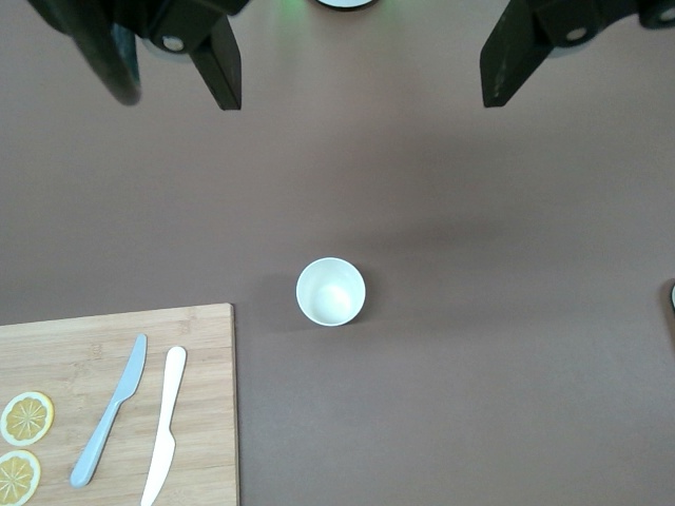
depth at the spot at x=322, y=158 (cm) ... 59.1
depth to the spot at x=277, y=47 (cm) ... 65.4
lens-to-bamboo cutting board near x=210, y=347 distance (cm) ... 49.7
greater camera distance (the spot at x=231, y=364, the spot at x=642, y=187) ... spot at x=642, y=187
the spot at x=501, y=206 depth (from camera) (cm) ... 56.6
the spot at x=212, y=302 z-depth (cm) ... 52.9
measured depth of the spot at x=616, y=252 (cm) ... 54.4
